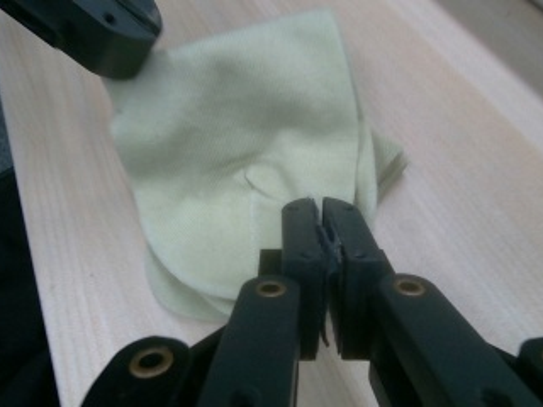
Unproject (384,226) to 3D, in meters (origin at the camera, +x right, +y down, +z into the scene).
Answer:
(0.041, 0.008, 0.133)

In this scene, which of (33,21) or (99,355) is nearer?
(33,21)

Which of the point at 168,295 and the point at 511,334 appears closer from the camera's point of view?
the point at 511,334

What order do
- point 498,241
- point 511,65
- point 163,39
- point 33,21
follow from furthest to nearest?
point 163,39, point 511,65, point 498,241, point 33,21

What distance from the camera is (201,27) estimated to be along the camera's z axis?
192 mm

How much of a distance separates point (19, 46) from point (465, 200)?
0.24m

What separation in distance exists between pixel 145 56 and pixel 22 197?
0.329 ft

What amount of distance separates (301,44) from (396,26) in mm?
74

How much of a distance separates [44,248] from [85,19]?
9.8cm

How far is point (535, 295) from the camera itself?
0.379 feet

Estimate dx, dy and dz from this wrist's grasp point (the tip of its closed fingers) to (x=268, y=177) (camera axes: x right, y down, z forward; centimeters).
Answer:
(-1.3, -1.5, 0.4)

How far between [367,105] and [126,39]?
0.10 meters

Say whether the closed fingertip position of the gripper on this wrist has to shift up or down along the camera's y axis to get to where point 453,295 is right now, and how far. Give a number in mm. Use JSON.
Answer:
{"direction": "down", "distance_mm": 24}

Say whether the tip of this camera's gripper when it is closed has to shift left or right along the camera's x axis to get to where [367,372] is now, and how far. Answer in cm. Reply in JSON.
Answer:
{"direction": "right", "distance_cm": 1.8}

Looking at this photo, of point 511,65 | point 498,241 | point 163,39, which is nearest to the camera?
point 498,241

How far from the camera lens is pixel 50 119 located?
0.596 feet

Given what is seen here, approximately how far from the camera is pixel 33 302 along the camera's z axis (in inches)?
9.19

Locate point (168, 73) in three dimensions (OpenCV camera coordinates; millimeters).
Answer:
(-32, -41, 117)

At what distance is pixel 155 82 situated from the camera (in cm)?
11.8

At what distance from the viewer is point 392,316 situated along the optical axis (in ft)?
0.20

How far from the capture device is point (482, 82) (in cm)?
15.1

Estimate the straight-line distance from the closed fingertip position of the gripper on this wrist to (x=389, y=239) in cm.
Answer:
3.6

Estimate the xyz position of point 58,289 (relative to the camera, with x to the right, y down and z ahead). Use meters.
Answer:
(-0.082, 0.033, 0.144)

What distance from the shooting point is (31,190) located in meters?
0.17

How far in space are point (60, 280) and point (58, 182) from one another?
0.150ft

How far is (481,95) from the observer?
0.487 feet

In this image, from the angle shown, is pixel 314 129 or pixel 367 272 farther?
pixel 314 129
